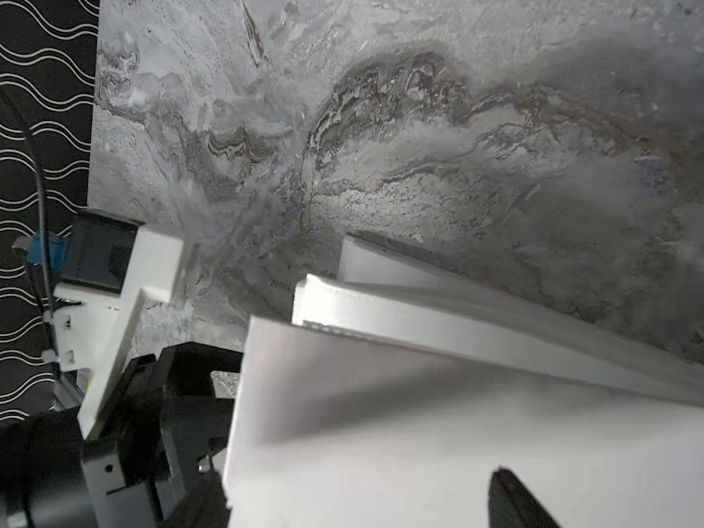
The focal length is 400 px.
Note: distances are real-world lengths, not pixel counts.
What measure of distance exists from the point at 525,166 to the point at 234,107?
0.24 m

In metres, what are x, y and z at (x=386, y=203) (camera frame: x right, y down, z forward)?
(0.021, -0.035, 0.248)

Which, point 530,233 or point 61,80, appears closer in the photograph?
point 530,233

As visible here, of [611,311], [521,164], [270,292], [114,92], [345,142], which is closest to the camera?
[611,311]

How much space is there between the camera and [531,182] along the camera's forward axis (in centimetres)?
19.7

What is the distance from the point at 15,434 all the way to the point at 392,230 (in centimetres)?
21.0

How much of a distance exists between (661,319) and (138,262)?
0.23 metres

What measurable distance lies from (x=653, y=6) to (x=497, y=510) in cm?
19.4

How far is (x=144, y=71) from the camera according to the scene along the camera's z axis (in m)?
0.42

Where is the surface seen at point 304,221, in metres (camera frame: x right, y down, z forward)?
(-0.034, -0.028, 0.290)

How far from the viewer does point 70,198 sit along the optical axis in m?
0.56

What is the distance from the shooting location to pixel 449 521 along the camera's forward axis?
0.12m

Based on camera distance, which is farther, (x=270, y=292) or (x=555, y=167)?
(x=270, y=292)

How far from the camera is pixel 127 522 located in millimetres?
162

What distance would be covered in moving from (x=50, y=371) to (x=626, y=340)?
69.6cm

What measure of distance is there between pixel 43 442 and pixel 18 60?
493 millimetres

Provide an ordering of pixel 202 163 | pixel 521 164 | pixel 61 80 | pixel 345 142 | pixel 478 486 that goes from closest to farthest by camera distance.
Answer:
pixel 478 486
pixel 521 164
pixel 345 142
pixel 202 163
pixel 61 80

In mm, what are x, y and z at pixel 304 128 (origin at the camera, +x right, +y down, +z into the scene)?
(-33, -89, 286)

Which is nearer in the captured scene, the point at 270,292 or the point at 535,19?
the point at 535,19

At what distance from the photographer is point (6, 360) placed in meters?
0.54

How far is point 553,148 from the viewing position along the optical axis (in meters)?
0.19

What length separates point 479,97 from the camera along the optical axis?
0.21 m

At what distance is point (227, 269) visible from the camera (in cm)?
34.3
